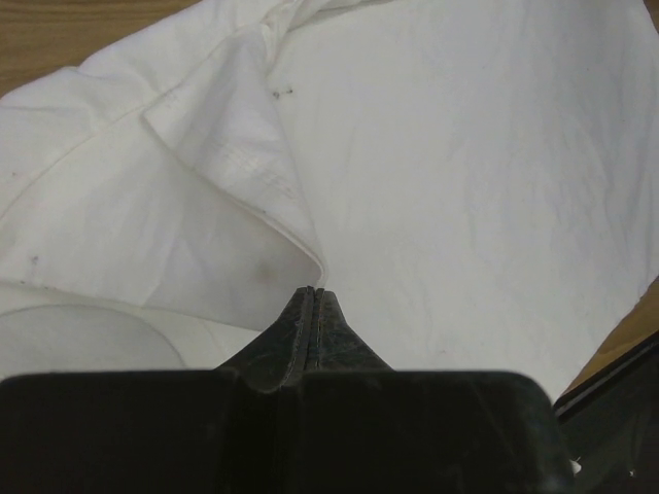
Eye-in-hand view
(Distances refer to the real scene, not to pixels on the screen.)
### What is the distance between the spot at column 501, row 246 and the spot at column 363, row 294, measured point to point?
The straight-line distance between the spot at column 501, row 246 and the spot at column 363, row 294 is 13.2 cm.

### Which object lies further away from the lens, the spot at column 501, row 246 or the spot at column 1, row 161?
Between the spot at column 501, row 246 and the spot at column 1, row 161, the object deeper in the scene is the spot at column 501, row 246.

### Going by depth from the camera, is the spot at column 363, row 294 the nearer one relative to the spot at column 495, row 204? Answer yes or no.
yes

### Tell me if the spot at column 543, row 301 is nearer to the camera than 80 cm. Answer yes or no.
yes

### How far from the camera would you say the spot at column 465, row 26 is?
In camera coordinates, the spot at column 465, row 26 has a depth of 33.6 cm.

